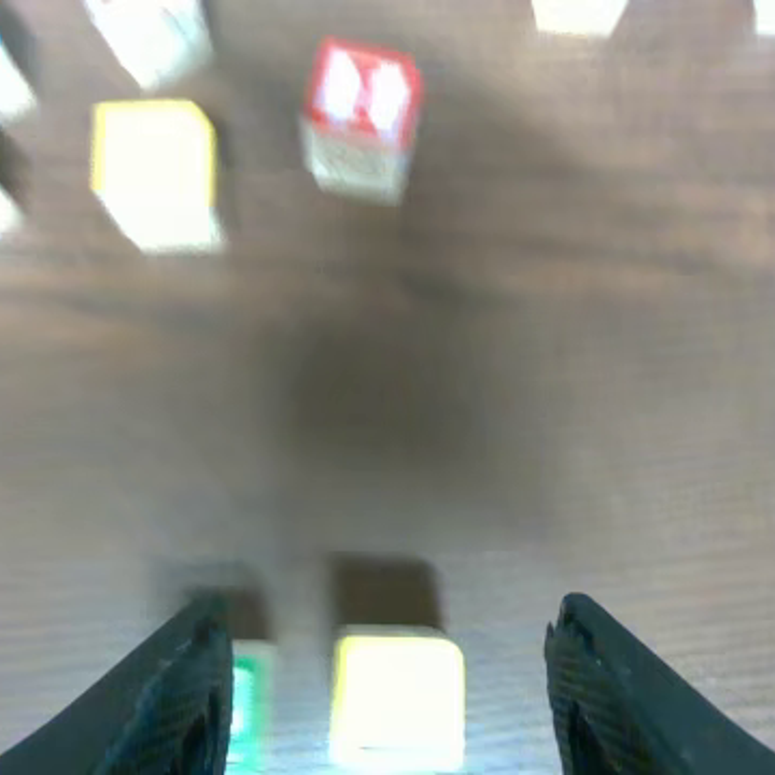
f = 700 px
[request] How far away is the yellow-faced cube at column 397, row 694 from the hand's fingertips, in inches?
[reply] That's about 3.5 inches.
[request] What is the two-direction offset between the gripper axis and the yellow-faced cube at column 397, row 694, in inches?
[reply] You'd move 0.1 inches right and 2.8 inches down.
